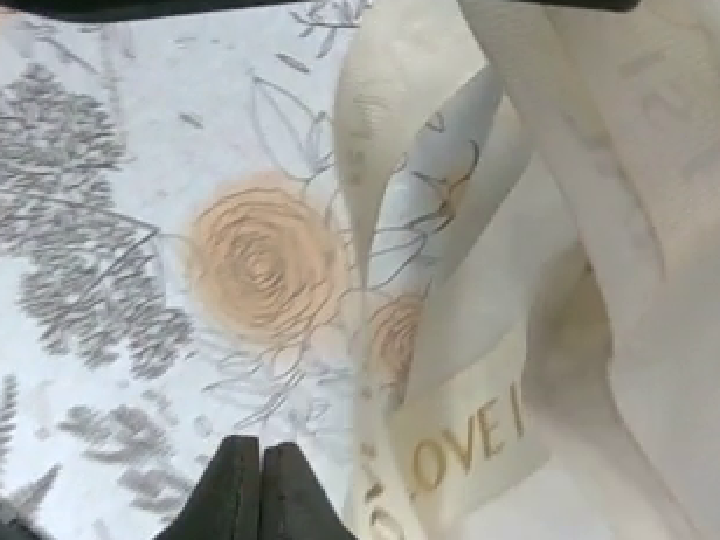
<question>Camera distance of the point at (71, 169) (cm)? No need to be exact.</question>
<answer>25 cm</answer>
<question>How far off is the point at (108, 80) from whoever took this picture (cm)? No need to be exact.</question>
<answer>24 cm</answer>
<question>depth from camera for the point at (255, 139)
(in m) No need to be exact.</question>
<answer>0.24 m</answer>
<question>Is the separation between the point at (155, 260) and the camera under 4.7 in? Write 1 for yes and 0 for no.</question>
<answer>0</answer>
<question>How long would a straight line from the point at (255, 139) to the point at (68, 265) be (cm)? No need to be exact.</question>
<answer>6 cm</answer>
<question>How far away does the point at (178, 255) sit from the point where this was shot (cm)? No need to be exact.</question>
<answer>25 cm</answer>
